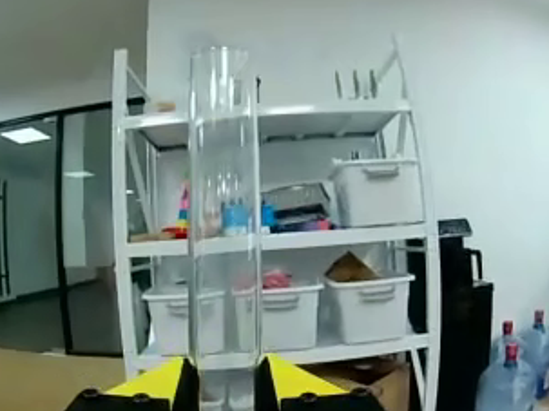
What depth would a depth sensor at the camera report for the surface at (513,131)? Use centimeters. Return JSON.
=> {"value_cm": 186}
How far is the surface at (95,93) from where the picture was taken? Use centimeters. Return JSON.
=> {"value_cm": 316}
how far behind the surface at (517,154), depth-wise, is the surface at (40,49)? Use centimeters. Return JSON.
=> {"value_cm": 78}
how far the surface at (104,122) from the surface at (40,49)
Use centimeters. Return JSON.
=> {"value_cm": 91}
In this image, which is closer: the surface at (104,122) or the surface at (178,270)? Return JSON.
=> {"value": "surface at (178,270)"}
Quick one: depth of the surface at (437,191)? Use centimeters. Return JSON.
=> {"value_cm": 185}
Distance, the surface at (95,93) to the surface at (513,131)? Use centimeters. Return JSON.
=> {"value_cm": 334}
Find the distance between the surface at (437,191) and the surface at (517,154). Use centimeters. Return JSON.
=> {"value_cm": 59}
